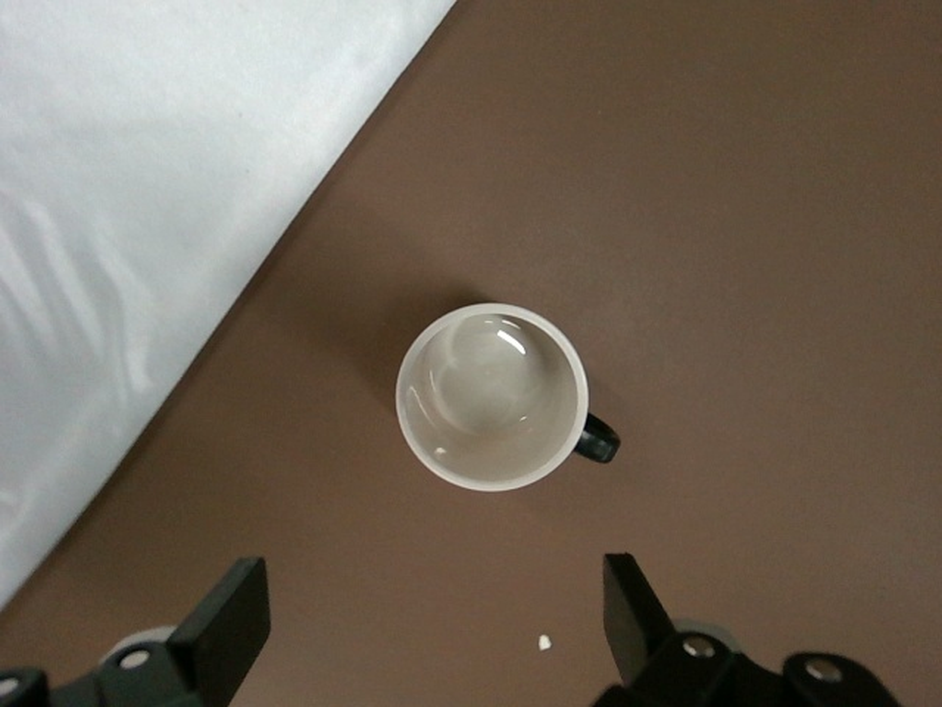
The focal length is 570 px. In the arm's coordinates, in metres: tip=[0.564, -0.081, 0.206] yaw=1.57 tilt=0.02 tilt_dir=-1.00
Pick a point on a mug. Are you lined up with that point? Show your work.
Mug: at (492, 386)
Going straight down, the gripper lands at: (460, 410)
Error right in the image ≈ 0.020 m
Error up in the image ≈ 0.015 m
Image right, in the arm's axes = (cos(yaw), sin(yaw)) = (cos(1.57), sin(1.57)) = (0.001, 1.000)
Image up, in the arm's axes = (-sin(yaw), cos(yaw)) = (-1.000, 0.001)
Move = error right * image right + error up * image up = 0.020 * (0.001, 1.000) + 0.015 * (-1.000, 0.001) = (-0.015, 0.020) m
Goal = tip + move = (0.564, -0.081) + (-0.015, 0.020) = (0.549, -0.061) m
Distance to move = sqrt((-0.015)^2 + 0.020^2) = 0.025 m
Lined up (within 0.02 m)? 0.025 >= 0.02, so no
